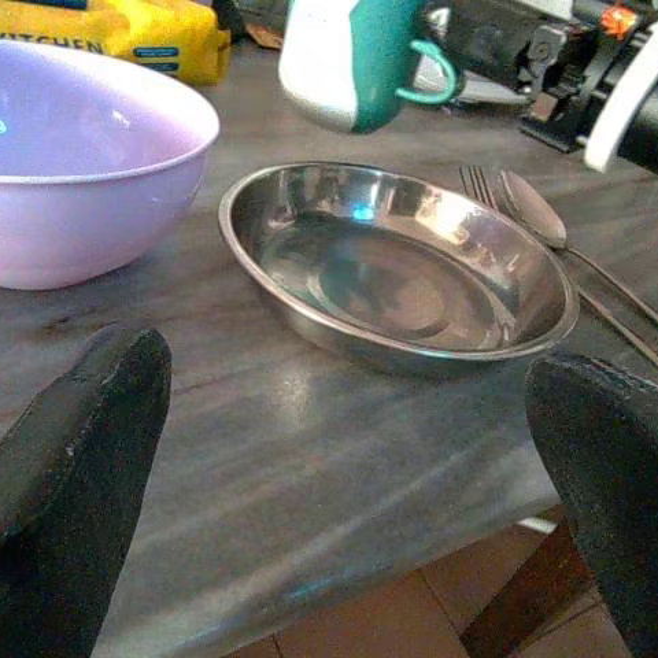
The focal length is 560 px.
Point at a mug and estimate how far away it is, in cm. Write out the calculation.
Position in the image: (350, 51)
Opposite edges: (278, 66), (453, 66)
Size in pixels = 453 - 278 = 175 px
Actual size ≈ 7.7 cm
Depth = focal length · actual size / size in pixels = 560 · 7.7 / 175 = 24.6 cm
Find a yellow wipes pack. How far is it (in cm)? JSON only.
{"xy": [173, 37], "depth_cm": 36.4}
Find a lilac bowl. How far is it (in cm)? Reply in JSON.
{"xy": [29, 165], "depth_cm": 23.0}
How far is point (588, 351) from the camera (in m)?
0.254
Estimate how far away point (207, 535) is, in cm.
14.7
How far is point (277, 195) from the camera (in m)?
0.254
